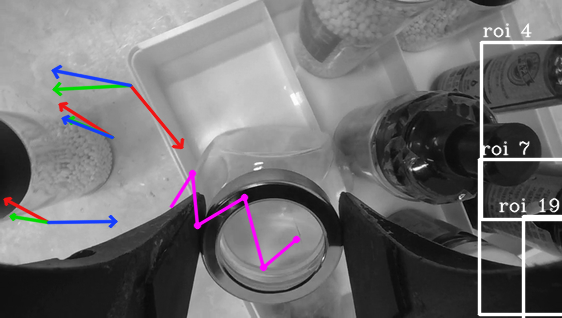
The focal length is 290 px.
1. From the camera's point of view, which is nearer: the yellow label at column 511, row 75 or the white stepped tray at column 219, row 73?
The yellow label is in front.
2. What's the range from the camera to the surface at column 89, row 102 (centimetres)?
I'd estimate 23.4 centimeters.
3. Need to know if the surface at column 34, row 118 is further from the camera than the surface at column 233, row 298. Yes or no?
no
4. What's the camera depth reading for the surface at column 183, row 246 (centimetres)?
Roughly 11.2 centimeters.
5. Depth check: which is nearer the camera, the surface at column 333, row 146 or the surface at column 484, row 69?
The surface at column 484, row 69, it seems.
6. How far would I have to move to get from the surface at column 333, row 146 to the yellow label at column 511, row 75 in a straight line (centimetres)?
About 12.4 centimeters.
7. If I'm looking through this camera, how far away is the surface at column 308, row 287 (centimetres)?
It's about 13.4 centimeters away.
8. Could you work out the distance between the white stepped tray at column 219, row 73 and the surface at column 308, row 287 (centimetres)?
17.9 centimeters or so.
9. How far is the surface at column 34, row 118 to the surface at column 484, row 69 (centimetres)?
My estimate is 29.1 centimeters.
